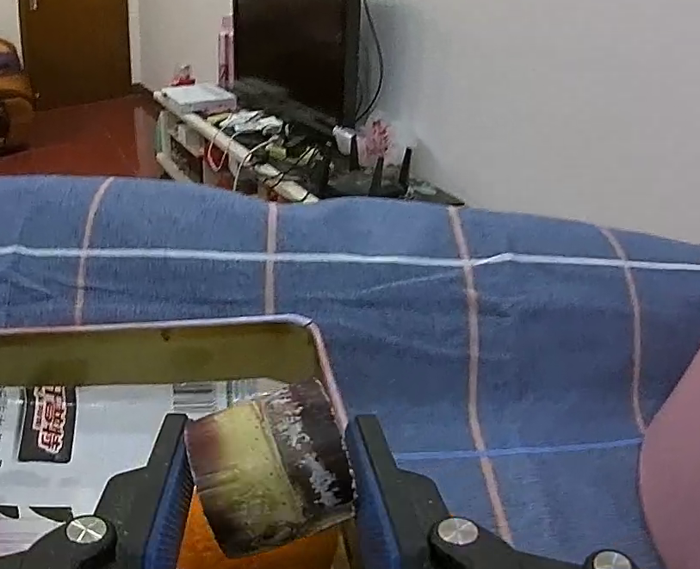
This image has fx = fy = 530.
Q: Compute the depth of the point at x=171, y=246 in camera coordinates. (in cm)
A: 23.0 cm or so.
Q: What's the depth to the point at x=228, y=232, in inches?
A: It's roughly 9.3 in from the lens.
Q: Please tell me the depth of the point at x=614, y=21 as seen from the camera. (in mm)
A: About 852 mm from the camera.
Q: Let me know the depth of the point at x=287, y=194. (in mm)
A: The depth is 1297 mm.
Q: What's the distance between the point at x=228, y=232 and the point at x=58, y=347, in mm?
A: 92 mm
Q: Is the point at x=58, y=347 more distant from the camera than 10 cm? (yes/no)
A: yes
